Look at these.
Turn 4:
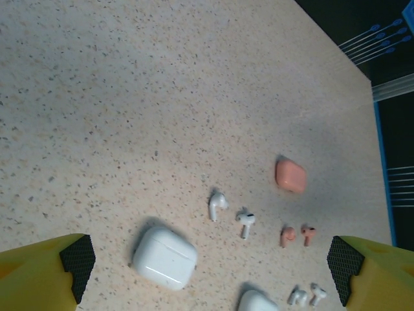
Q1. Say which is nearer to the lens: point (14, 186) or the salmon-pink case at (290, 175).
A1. point (14, 186)

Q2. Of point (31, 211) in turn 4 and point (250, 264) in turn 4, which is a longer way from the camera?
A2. point (250, 264) in turn 4

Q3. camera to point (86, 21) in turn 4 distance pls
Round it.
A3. 0.23 m

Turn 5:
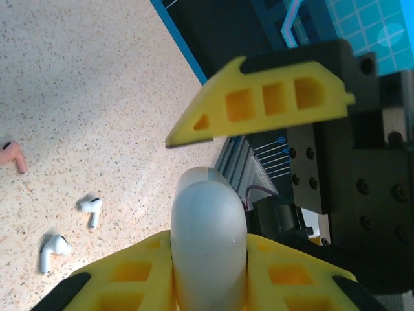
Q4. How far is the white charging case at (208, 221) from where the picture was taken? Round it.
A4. 0.06 m

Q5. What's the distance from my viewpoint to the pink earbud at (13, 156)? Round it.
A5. 0.22 m

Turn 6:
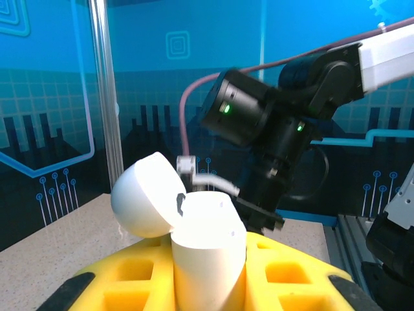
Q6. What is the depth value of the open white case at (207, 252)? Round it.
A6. 0.06 m

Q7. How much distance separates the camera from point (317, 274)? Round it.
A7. 0.07 m

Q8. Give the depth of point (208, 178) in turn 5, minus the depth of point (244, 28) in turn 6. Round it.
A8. -0.59 m

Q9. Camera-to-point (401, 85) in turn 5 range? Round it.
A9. 0.10 m

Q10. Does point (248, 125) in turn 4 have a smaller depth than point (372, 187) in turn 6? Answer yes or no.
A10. yes

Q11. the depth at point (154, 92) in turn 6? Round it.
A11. 0.79 m

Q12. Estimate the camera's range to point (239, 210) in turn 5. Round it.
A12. 0.07 m

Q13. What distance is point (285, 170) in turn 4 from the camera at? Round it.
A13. 0.37 m

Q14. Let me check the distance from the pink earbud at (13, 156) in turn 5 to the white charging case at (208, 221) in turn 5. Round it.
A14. 0.23 m

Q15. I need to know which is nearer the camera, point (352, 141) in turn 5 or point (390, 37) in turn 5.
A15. point (352, 141) in turn 5

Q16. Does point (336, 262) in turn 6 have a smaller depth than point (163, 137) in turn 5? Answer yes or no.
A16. no

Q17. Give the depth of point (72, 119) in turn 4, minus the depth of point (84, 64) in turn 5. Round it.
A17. -0.12 m

